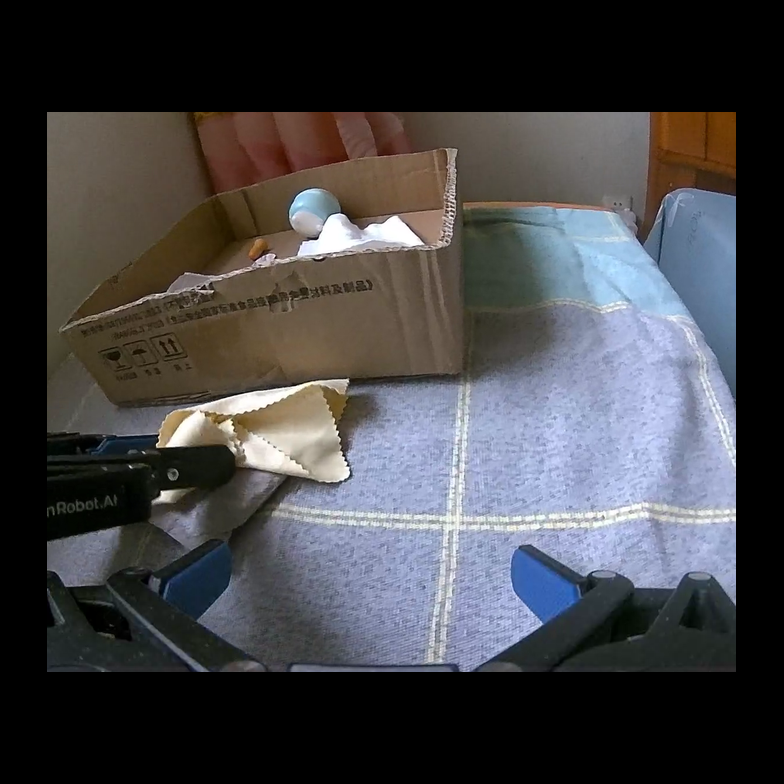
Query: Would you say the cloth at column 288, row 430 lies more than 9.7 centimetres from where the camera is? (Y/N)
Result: Y
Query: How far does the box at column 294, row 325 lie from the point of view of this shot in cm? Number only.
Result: 21.8
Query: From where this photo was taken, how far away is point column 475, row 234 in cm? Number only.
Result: 36.5
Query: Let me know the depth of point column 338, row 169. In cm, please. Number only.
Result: 38.4
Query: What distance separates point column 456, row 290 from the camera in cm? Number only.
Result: 20.0
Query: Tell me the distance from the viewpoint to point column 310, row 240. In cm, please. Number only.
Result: 39.4
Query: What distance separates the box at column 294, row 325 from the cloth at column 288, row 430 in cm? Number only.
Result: 5.5
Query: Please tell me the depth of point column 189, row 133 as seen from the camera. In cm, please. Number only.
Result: 62.0
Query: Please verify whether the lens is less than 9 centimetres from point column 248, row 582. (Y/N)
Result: N
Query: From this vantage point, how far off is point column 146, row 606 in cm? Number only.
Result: 6.6
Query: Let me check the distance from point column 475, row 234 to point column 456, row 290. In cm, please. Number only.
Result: 19.4
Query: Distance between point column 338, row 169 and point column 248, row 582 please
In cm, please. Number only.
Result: 36.9
